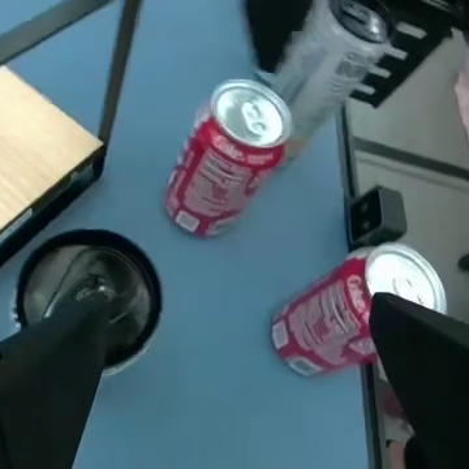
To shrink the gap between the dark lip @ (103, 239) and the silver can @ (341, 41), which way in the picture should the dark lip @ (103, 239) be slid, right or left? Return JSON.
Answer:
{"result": "right"}
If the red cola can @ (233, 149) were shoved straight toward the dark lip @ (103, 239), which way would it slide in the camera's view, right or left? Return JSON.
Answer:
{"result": "left"}
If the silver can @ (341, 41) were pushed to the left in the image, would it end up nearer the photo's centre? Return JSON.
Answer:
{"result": "yes"}
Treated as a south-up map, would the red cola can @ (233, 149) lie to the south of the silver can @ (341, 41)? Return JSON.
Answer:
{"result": "no"}
